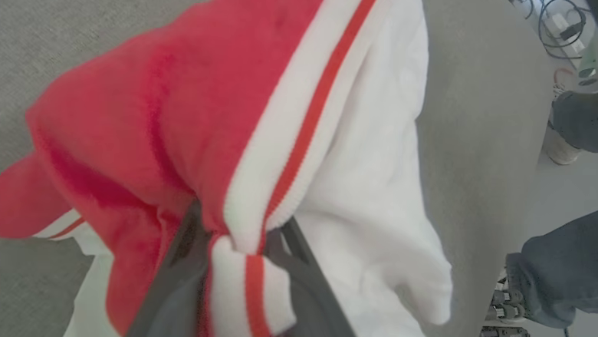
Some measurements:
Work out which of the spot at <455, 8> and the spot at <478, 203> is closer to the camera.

The spot at <478, 203>.

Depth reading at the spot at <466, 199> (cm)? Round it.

About 37 cm.

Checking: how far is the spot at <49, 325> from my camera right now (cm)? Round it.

About 17 cm.

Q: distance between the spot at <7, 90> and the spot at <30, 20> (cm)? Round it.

About 6 cm.

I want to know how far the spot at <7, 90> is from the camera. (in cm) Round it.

About 20 cm.

